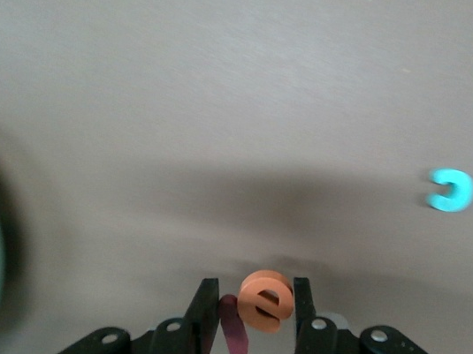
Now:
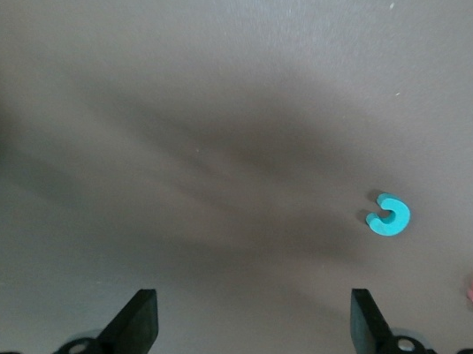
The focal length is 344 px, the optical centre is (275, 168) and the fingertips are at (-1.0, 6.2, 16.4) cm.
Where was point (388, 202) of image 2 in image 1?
[443, 175]
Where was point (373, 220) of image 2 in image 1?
[437, 200]
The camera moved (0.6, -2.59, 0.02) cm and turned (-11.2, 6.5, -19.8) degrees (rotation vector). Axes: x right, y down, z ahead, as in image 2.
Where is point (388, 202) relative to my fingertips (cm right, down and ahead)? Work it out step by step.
In image 1: (443, 175)
Lens distortion: small
Without the rotation = (443, 175) rotated by (11.2, -6.5, 19.8) degrees = (397, 158)
Shift in y = 158 - 202 = -44 px
Pixels from centre = 158 - 168 = -10 px
Depth = (focal length * move down - pixels from centre * move ahead) / shift = (344 * (-2.59) - (-10) * 0.02) / (-44) = (-890.96 - (-0.2)) / (-44) = -890.76 / (-44) = 20.2 cm
Right of the camera = (x - centre x) * depth / focal length = (388 - 275) * 20.2 / 344 = 6.6 cm
Down from the camera = (y - centre y) * depth / focal length = (202 - 168) * 20.2 / 344 = 2.0 cm
From the fingertips = (right, down, depth) - fingertips = (6.6, 2.0, 20.2) - (-1.0, 6.2, 16.4) = (7.6, -4.2, 3.8) cm
Would closing now pinch that exact spot? no
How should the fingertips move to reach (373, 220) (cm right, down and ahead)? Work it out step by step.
In image 1: (437, 200)
Lens distortion: small
Without the rotation = (437, 200) rotated by (11.2, -6.5, 19.8) degrees = (383, 178)
Shift in y = 178 - 220 = -42 px
Pixels from centre = 178 - 168 = 10 px
Depth = (focal length * move down - pixels from centre * move ahead) / shift = (344 * (-2.59) - 10 * 0.02) / (-42) = (-890.96 - 0.2) / (-42) = -891.16 / (-42) = 21.2 cm
Right of the camera = (x - centre x) * depth / focal length = (373 - 275) * 21.2 / 344 = 6.0 cm
Down from the camera = (y - centre y) * depth / focal length = (220 - 168) * 21.2 / 344 = 3.2 cm
From the fingertips = (right, down, depth) - fingertips = (6.0, 3.2, 21.2) - (-1.0, 6.2, 16.4) = (7.0, -3.0, 4.8) cm
Would closing now pinch that exact spot? no
